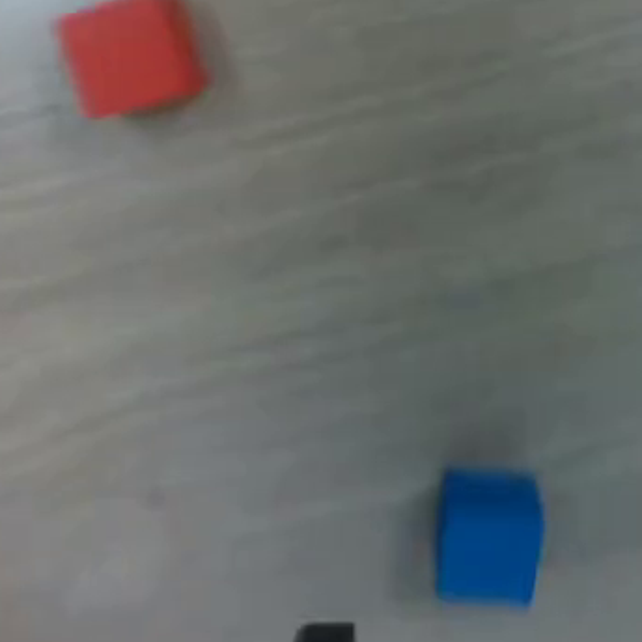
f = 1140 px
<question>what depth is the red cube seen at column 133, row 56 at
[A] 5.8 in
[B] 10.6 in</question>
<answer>[B] 10.6 in</answer>
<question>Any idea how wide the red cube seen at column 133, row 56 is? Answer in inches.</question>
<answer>1.1 in</answer>
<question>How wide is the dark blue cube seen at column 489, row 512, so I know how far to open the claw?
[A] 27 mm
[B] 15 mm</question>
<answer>[A] 27 mm</answer>
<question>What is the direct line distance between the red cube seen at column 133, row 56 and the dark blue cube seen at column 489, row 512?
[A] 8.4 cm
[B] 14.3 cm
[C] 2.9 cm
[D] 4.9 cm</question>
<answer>[B] 14.3 cm</answer>
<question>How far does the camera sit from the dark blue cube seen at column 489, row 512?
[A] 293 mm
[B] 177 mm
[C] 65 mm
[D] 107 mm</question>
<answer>[A] 293 mm</answer>
